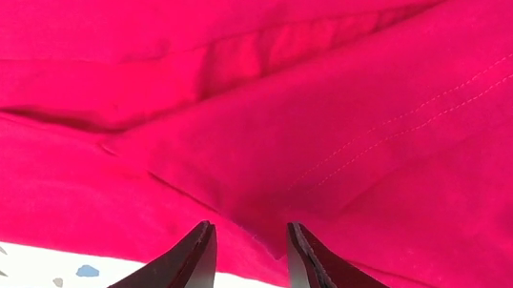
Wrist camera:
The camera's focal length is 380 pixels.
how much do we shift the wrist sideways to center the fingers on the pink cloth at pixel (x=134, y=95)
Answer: 5.2 cm left
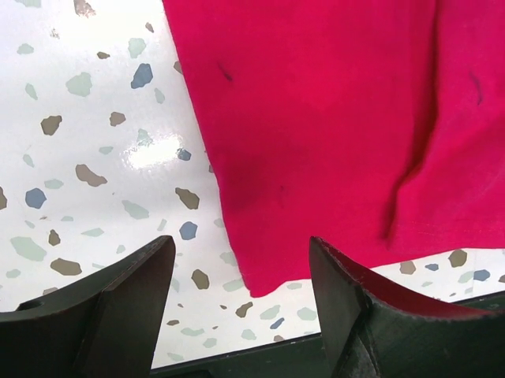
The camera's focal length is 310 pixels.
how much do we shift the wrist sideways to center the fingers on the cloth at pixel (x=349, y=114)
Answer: 6.3 cm right
